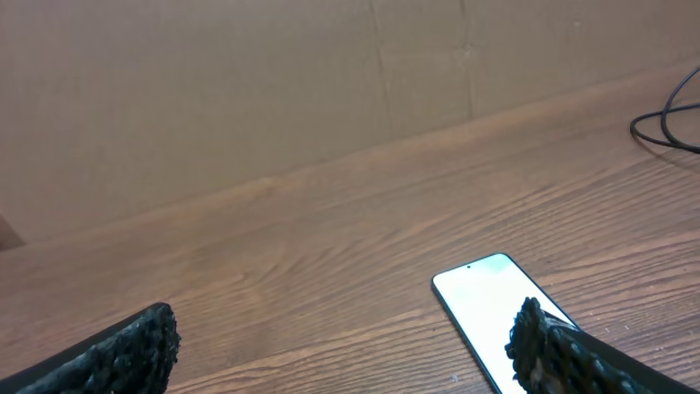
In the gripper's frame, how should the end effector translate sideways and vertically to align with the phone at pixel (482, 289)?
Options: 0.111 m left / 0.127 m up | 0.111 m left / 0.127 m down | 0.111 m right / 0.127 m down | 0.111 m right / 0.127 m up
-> 0.111 m right / 0.127 m down
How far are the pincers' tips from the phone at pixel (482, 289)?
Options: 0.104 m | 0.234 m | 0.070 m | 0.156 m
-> 0.234 m
